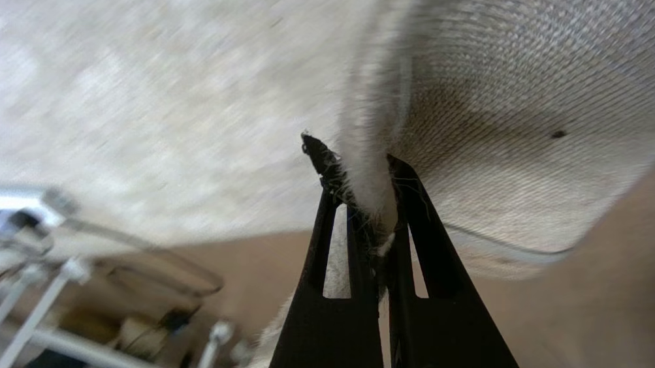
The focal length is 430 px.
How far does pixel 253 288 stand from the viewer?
797mm

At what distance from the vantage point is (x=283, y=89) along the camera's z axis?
35.2 cm

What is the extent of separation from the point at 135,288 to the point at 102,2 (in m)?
0.817

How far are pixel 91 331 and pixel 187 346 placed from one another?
310 millimetres

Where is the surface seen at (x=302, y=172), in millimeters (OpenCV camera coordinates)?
(-25, -11, 444)

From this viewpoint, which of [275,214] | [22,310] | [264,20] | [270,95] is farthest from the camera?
[22,310]

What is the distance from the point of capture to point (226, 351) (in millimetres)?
1125

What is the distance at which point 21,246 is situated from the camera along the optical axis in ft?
2.901

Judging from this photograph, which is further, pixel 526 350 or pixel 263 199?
pixel 526 350

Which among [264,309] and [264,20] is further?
[264,309]

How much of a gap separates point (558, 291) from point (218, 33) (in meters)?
0.484

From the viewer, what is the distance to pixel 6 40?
0.386 metres

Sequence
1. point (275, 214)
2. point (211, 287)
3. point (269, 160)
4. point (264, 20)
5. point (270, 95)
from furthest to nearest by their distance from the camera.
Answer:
point (211, 287)
point (275, 214)
point (269, 160)
point (270, 95)
point (264, 20)

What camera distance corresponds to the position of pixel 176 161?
1.604 feet

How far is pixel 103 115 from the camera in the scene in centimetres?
44.8

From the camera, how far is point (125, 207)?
0.626 meters

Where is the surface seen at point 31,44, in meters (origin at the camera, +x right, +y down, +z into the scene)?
(-0.264, -0.125, 0.383)

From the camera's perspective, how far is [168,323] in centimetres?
111.2

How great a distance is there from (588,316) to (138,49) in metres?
0.609

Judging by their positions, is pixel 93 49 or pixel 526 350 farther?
pixel 526 350

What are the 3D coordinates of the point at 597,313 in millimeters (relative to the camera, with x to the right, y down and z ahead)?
(348, 168, 536)

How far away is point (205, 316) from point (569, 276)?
33.15 inches

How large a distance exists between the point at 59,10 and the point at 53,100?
136mm
